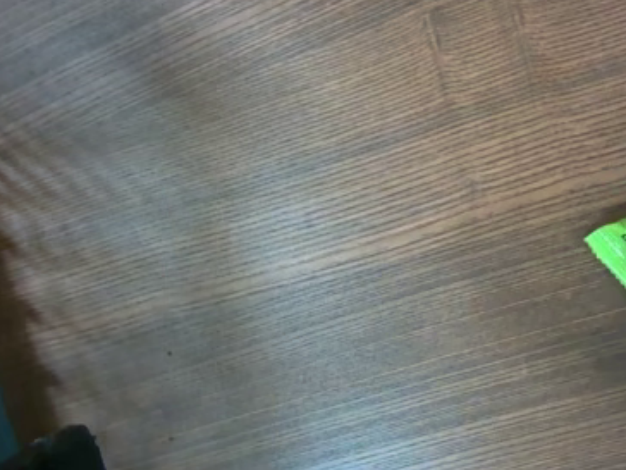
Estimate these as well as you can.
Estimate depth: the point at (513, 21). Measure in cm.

Around 23.1 centimetres.

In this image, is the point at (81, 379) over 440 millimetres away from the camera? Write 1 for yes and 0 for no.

0

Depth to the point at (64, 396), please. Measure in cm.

Around 30.5 centimetres.

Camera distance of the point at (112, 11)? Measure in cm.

Around 27.9 centimetres.

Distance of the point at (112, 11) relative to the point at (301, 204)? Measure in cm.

Around 12.8 centimetres.

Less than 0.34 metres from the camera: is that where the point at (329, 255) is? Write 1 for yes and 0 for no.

1

